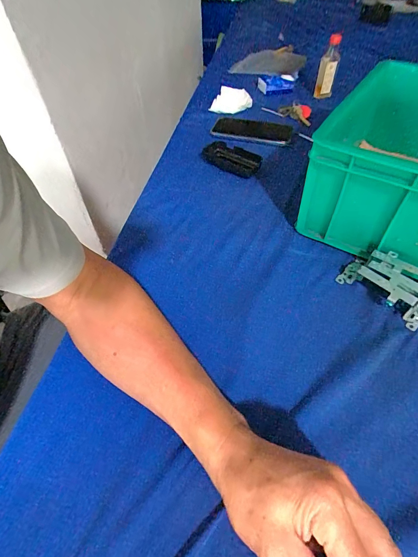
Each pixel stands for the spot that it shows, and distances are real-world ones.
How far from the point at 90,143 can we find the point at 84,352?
87.7 centimetres

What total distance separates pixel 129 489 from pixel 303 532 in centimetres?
15.9

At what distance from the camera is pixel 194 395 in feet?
0.887

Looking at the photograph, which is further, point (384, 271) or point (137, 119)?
point (137, 119)

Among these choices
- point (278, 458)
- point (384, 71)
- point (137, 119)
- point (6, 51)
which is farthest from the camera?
point (137, 119)

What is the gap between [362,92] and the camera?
18.35 inches

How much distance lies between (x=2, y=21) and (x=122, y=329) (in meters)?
0.599

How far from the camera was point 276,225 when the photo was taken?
487 millimetres

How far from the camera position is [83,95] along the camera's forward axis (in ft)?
3.088

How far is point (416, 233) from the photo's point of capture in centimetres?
37.8

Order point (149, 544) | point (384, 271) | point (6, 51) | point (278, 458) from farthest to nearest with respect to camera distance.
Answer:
point (6, 51)
point (384, 271)
point (149, 544)
point (278, 458)

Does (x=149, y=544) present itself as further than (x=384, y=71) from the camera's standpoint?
No

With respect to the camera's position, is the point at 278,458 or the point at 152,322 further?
the point at 152,322

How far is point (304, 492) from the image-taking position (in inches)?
7.94

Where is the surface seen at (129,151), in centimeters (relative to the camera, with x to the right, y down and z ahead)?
(-26.4, -42.1, 104.4)

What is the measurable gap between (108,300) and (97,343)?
43mm

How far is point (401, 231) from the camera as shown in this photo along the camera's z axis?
0.388 metres

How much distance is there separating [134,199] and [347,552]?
1076mm

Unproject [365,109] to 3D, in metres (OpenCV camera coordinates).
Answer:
(0.248, -0.269, 0.499)

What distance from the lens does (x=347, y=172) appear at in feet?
1.200

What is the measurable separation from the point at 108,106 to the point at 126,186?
0.808 ft

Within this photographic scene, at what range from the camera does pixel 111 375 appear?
0.313m

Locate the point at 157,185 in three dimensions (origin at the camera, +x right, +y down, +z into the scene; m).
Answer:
(-0.092, -0.166, 0.561)
